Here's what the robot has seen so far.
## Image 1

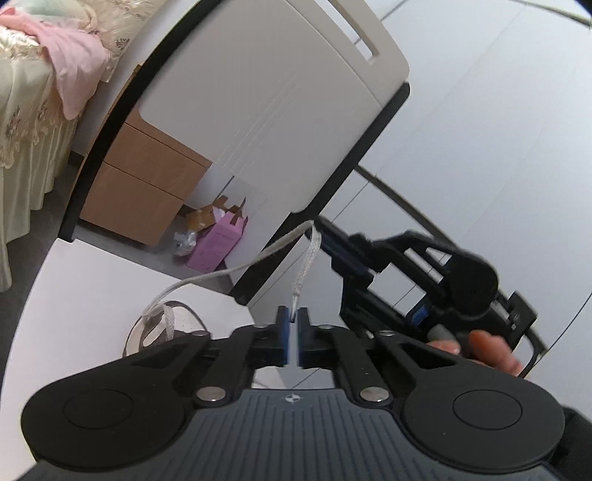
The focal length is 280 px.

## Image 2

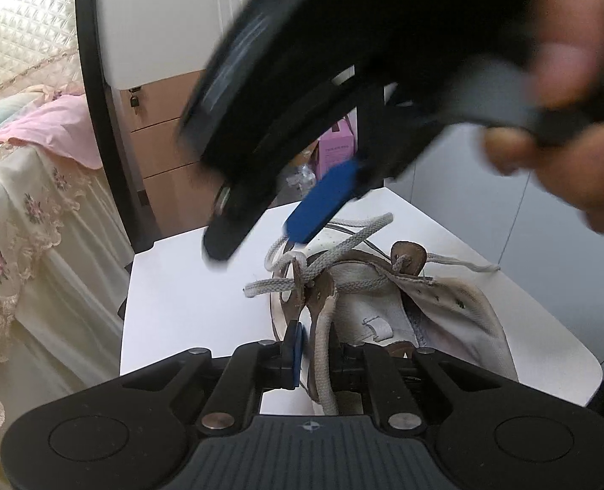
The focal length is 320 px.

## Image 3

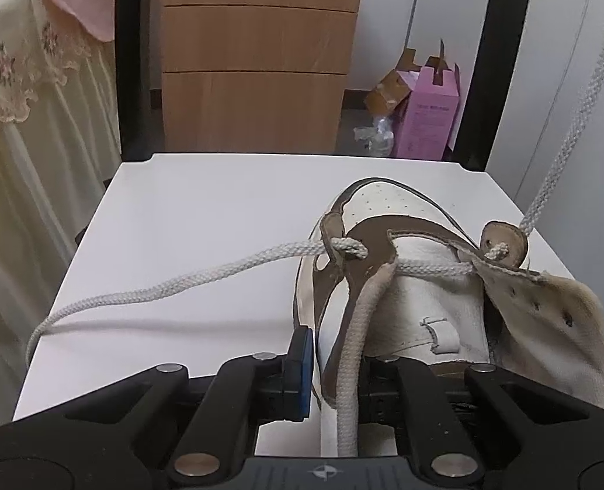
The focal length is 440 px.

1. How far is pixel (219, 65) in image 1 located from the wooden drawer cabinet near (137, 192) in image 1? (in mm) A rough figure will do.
687 mm
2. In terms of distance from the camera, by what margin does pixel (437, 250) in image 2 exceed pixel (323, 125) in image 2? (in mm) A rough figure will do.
217 mm
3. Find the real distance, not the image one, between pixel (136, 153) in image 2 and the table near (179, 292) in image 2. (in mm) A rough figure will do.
650 mm
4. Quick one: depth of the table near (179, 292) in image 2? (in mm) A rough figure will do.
284 mm
